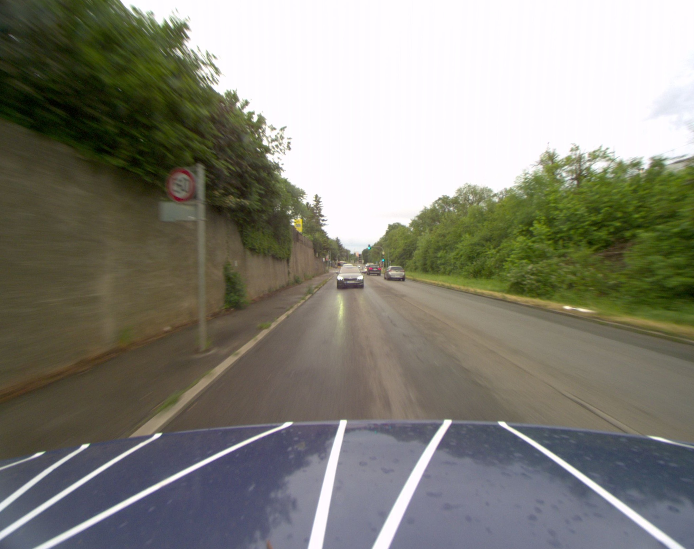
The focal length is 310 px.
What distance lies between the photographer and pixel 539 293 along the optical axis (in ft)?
47.1

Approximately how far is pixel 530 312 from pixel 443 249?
1006 inches

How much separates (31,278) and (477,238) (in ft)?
90.3

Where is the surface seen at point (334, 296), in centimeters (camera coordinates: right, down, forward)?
(-67, 113, 1584)

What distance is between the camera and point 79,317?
4682 millimetres

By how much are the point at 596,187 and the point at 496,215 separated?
9.35 m

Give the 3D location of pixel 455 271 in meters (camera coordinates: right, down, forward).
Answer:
(10.94, -0.31, 31.29)

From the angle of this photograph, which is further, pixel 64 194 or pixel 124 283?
pixel 124 283

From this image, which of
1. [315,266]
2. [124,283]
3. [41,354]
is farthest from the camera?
[315,266]

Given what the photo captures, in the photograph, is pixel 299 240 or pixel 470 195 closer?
pixel 299 240

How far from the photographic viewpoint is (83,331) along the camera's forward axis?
15.6 feet

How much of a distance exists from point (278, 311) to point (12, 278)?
7.31 m

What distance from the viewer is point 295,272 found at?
23907 millimetres

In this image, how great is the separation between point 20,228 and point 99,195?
152cm

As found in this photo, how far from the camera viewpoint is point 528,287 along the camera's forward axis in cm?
1459

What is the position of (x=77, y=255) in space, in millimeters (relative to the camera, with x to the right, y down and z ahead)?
(-4136, -286, 4698)

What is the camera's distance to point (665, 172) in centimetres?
1657

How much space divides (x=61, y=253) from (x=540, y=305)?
1306 centimetres

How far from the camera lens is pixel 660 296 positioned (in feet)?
32.2

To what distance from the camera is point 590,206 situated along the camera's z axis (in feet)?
55.9

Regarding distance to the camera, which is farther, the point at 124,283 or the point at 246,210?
the point at 246,210

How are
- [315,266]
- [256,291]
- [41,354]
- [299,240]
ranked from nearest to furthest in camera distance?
[41,354]
[256,291]
[299,240]
[315,266]

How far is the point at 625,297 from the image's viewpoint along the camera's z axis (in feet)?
34.0
